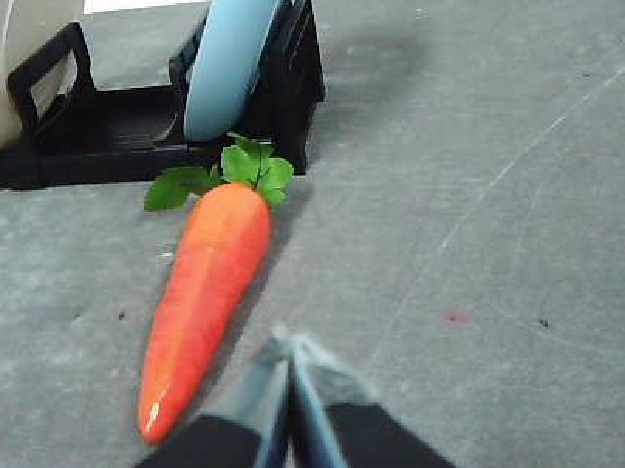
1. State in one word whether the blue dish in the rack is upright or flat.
Upright
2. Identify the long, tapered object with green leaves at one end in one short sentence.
It is a carrot, probably a toy one.
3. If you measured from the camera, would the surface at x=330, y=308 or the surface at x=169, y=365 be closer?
the surface at x=169, y=365
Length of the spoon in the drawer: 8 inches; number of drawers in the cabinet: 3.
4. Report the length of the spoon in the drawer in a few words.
8 inches
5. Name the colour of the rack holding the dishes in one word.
Black
